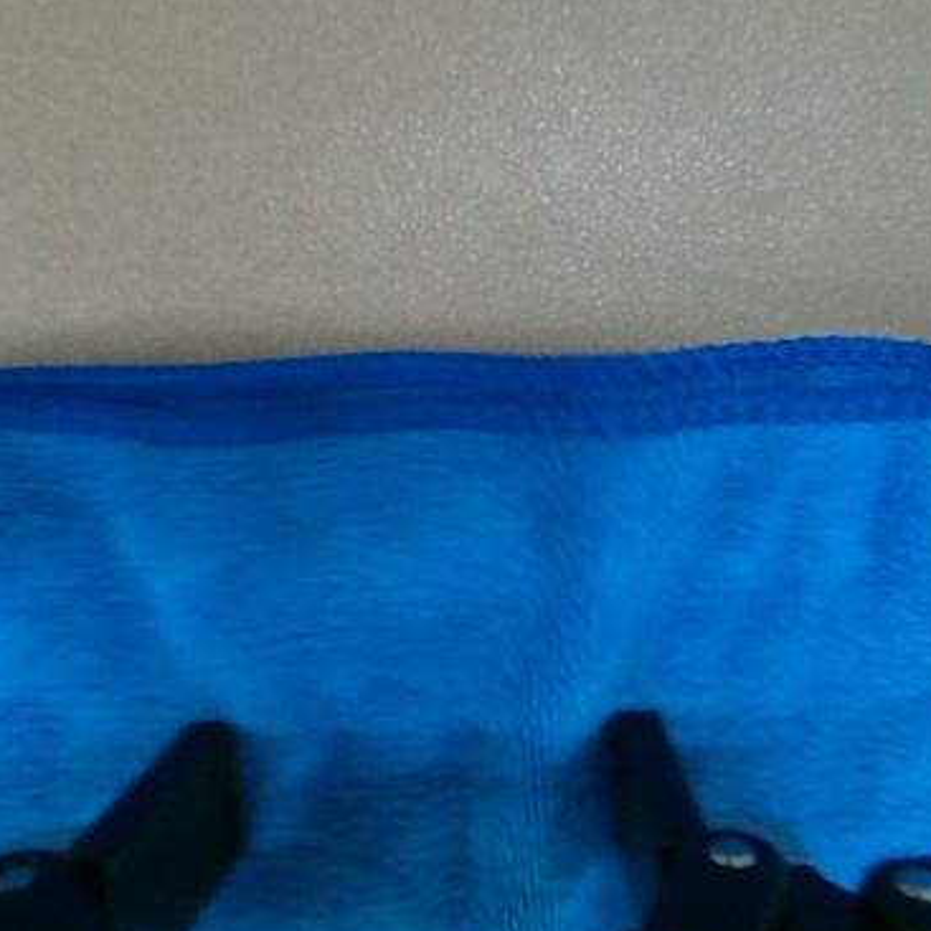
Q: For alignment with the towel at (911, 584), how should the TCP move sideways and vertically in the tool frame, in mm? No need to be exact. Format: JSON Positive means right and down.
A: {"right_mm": 72, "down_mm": -35}
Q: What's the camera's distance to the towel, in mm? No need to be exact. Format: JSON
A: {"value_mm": 141}
